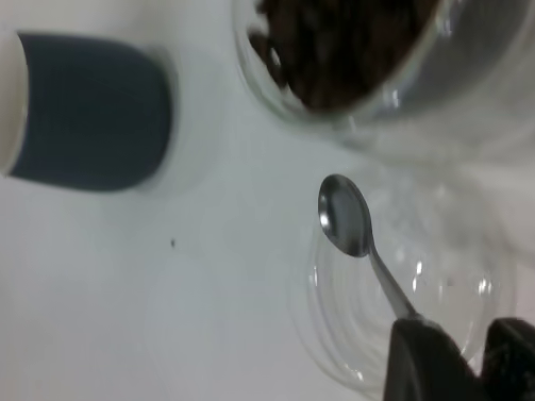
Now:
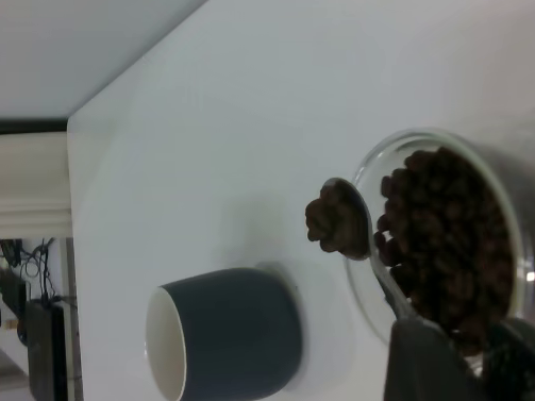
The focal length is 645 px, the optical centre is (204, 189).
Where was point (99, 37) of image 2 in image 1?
out of view
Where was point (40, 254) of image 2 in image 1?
out of view
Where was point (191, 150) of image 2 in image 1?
out of view
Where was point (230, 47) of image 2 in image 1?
out of view
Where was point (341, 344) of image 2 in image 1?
[210, 143]
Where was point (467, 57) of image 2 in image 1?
out of view
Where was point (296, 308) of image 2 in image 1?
[170, 102]
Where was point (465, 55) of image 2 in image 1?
out of view
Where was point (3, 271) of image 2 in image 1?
out of view
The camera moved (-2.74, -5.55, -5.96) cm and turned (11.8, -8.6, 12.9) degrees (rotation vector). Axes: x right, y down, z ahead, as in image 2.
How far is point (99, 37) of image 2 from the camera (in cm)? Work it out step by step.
Same point in image 1: out of view, so can't triangulate
Depth ≈ 63.4 cm
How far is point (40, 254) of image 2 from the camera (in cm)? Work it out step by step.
Same point in image 1: out of view, so can't triangulate
Depth ≈ 161.3 cm
